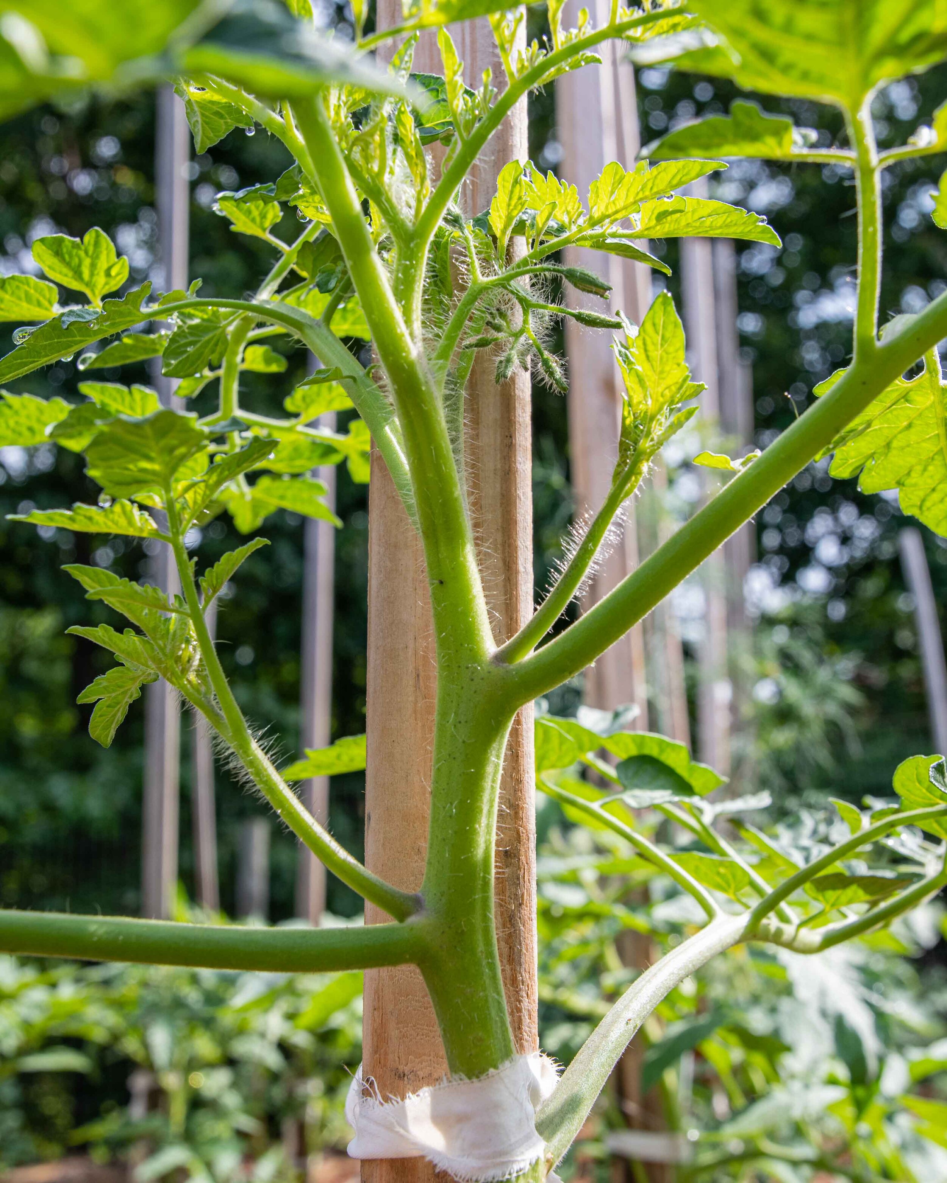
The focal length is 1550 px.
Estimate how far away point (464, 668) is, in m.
0.432
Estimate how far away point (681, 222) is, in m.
0.462
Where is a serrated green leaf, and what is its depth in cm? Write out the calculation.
Pixel: (735, 136)
Opposite edges: (642, 149), (814, 131)
Apparent size = √((814 - 642)² + (149 - 131)²) = 173 px
True size ≈ 4.1 cm
Distance = focal length · true size / apparent size = 1550 · 4.1 / 173 = 36.7 cm
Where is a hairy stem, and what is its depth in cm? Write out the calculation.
Pixel: (868, 228)
Opposite edges: (865, 101), (868, 356)
Apparent size = √((868 - 865)² + (356 - 101)²) = 255 px
True size ≈ 6.3 cm
Distance = focal length · true size / apparent size = 1550 · 6.3 / 255 = 38.3 cm
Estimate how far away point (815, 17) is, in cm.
33.2
